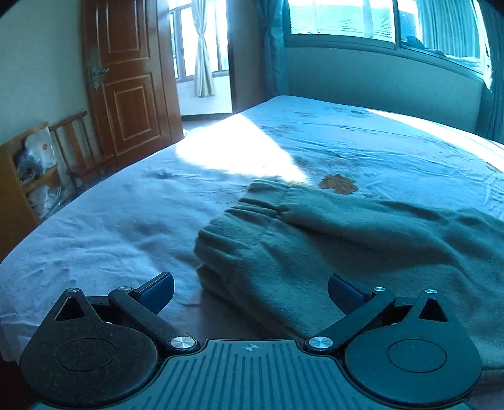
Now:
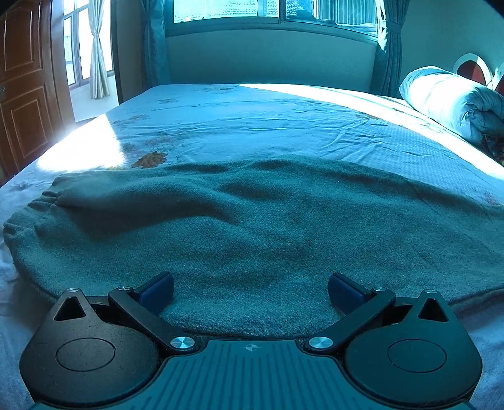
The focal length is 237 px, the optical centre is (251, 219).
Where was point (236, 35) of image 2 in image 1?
[355, 55]
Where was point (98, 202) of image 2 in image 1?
[345, 233]
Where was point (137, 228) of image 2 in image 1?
[395, 271]
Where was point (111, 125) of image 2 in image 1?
[262, 130]
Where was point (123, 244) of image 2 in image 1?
[387, 289]
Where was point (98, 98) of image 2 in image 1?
[202, 96]
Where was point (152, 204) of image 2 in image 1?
[404, 248]
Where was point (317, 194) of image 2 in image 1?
[503, 256]
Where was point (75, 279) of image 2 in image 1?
hidden
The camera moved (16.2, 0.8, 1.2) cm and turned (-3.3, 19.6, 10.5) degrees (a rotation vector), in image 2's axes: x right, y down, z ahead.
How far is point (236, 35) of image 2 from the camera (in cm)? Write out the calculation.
In image 1: (355, 55)
Lens distortion: too large to triangulate
Estimated depth ≈ 124.8 cm
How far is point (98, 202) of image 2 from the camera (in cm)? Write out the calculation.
In image 1: (345, 233)
Lens distortion: too large to triangulate
Estimated depth ≈ 19.7 cm
